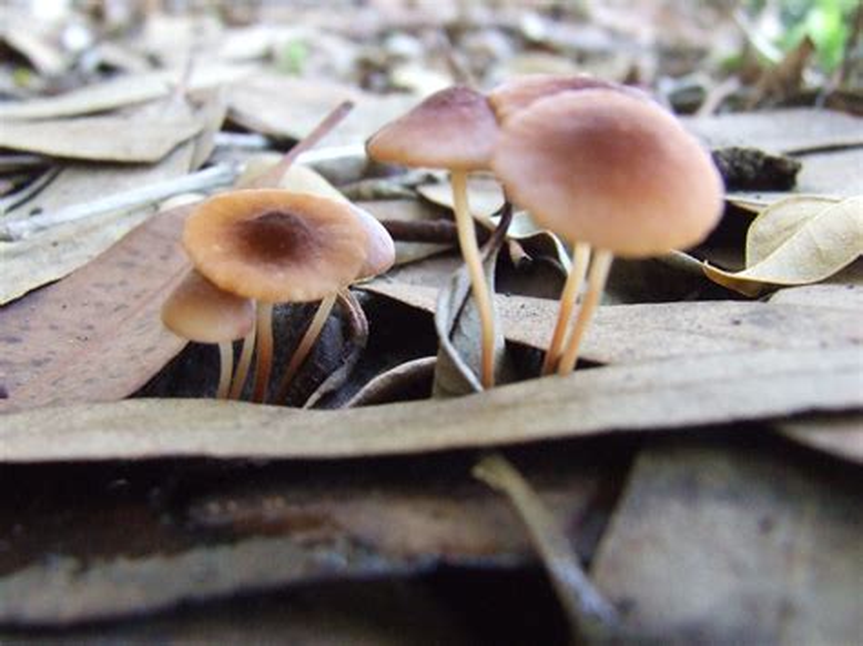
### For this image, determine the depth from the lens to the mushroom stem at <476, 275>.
Approx. 142 mm.

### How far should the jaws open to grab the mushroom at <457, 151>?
Approx. 12 mm.

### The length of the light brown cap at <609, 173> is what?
Approx. 23 mm.

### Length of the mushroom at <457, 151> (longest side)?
Approx. 31 mm.

